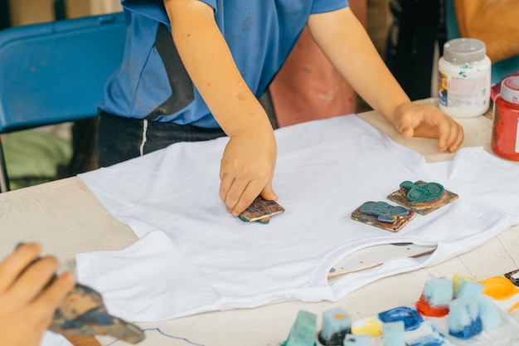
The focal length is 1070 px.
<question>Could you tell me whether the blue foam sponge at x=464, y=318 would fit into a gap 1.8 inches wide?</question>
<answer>Yes.</answer>
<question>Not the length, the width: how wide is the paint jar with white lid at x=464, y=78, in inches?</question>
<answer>2.7 inches.</answer>
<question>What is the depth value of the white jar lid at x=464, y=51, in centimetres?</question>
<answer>142.7 centimetres.</answer>
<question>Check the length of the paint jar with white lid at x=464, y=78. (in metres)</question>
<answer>0.106 metres.</answer>
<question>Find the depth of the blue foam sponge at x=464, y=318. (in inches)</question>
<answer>42.0 inches.</answer>
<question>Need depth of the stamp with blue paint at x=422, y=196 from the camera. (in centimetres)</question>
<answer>125.8 centimetres.</answer>
